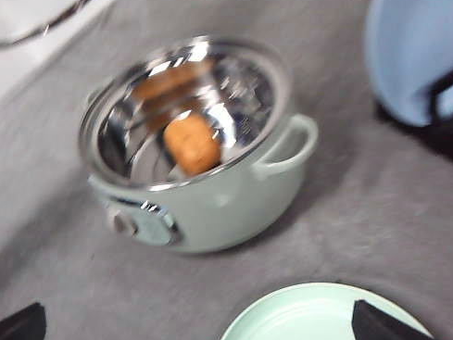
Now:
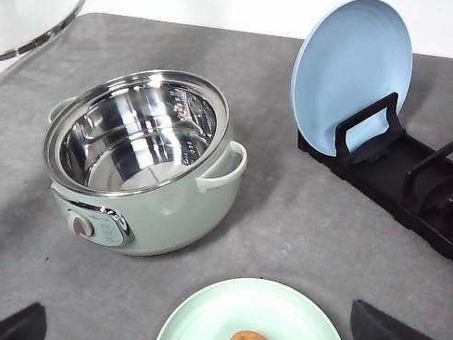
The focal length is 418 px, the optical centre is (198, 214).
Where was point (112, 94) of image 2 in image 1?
[152, 72]
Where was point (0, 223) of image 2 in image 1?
[44, 219]
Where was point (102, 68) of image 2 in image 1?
[144, 45]
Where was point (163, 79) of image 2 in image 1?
[209, 48]
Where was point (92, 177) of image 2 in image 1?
[135, 167]
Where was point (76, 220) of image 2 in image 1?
[116, 218]
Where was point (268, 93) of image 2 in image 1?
[334, 56]
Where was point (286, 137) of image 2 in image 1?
[360, 107]
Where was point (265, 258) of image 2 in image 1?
[340, 255]
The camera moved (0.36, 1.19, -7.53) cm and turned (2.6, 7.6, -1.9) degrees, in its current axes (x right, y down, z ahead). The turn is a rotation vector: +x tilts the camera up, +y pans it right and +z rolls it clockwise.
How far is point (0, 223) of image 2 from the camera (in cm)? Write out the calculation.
Same point in image 1: (44, 219)
Lens distortion: small
With the camera's turn undone = (44, 219) rotated by (-2.6, -7.6, 1.9) degrees = (-23, 233)
Parallax in x = -23 − 0 = -23 px
Pixels from centre = -23 − 198 = -221 px
Depth = (focal length × move right − pixels from centre × move ahead) ÷ parallax = (418 × 0.36 − (-221) × (-7.53)) ÷ (-23) = (150.48 − 1664.13) ÷ (-23) = -1513.65 ÷ (-23) = 65.8 cm
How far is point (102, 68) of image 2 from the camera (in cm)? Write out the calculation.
Same point in image 1: (144, 45)
Lens distortion: small
With the camera's turn undone = (144, 45) rotated by (-2.6, -7.6, 1.9) degrees = (93, 60)
Parallax in x = 93 − 102 = -9 px, too small to triangulate
Depth ≈ 89.3 cm
